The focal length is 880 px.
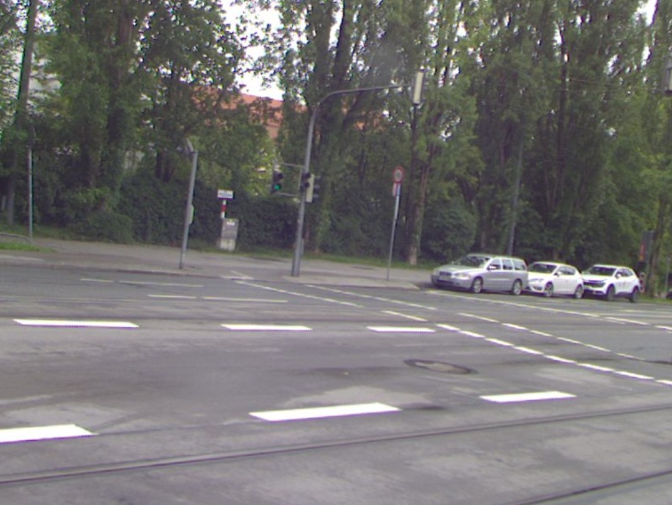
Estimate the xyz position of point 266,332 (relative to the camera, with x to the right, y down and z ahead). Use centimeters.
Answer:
(-95, 106, 1205)

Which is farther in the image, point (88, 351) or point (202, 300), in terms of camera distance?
point (202, 300)

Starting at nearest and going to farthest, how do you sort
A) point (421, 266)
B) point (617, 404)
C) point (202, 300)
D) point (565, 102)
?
1. point (617, 404)
2. point (202, 300)
3. point (421, 266)
4. point (565, 102)

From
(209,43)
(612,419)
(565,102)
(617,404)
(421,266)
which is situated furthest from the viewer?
(565,102)

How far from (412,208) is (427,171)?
1984mm

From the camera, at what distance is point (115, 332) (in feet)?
33.5

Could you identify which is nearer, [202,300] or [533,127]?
[202,300]

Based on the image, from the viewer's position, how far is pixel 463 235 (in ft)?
146

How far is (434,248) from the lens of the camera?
4400 cm

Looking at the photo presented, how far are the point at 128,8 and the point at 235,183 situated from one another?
888cm

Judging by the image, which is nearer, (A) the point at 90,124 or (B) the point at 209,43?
(A) the point at 90,124

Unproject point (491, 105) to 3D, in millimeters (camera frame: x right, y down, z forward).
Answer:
(8587, -7811, 48203)

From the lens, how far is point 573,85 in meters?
50.3

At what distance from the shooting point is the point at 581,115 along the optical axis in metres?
49.7

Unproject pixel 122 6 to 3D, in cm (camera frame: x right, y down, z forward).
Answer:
(-736, -814, 2990)

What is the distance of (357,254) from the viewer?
40.8 meters

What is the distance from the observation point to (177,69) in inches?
1416

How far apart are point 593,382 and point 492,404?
10.2ft

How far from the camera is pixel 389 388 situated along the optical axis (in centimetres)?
882

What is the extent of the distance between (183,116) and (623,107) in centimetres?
2593

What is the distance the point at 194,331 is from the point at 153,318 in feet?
2.64

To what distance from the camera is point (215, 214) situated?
1438 inches

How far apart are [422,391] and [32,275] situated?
10408mm
